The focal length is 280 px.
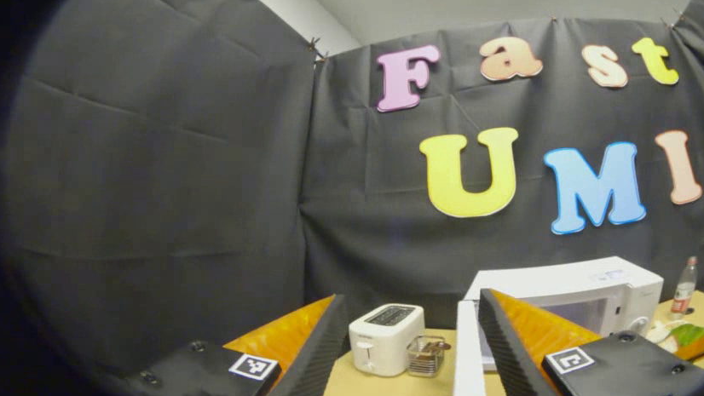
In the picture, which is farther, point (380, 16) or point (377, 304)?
point (380, 16)

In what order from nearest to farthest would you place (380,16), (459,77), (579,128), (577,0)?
(579,128)
(459,77)
(577,0)
(380,16)

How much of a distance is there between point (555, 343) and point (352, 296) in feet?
3.318

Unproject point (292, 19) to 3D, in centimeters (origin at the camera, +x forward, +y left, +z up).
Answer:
(173.8, 57.7, 160.3)

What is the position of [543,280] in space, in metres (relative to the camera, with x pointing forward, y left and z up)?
(0.499, -0.432, -0.238)

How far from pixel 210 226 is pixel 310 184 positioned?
1.569ft

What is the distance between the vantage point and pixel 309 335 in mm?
104

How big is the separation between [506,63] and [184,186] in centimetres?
127.1

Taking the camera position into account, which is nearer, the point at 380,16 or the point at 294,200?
the point at 294,200

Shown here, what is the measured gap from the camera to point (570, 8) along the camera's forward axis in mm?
1257

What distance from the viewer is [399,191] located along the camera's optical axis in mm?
963

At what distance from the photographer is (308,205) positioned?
3.631 ft

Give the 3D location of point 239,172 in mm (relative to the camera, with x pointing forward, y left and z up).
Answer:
(870, 384, 88)

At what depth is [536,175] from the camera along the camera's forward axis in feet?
2.438

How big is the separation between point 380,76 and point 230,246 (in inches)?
40.09

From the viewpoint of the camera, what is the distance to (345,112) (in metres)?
1.161

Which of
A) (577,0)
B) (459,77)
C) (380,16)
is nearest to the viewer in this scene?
(459,77)

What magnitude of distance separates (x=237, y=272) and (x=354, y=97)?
0.949 m

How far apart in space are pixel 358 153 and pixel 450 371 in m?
0.923

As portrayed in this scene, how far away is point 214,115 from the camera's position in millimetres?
785

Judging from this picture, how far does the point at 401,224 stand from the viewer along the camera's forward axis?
932 mm

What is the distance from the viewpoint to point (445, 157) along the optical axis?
91.2cm
